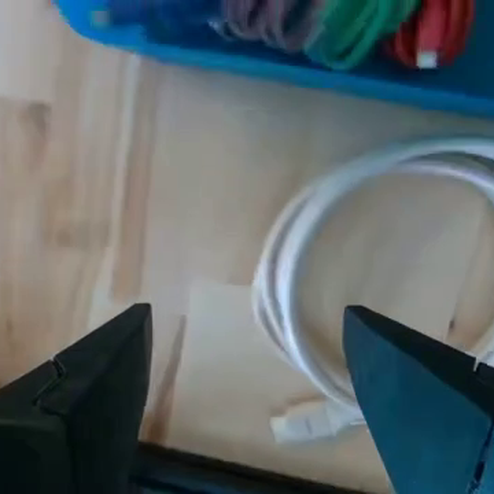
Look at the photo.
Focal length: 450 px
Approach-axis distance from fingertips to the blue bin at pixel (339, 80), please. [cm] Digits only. 12.6
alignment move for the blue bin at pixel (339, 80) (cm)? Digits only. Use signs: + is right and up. 5.3, 6.0
